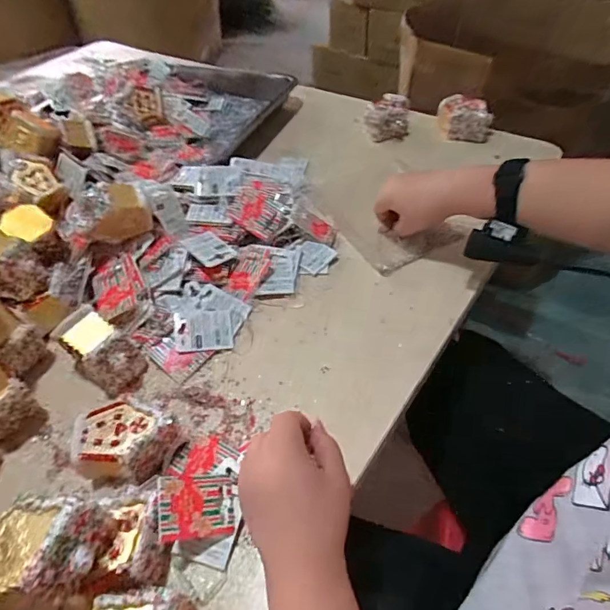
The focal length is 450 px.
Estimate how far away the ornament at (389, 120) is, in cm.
74.4
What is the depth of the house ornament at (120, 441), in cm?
38.8
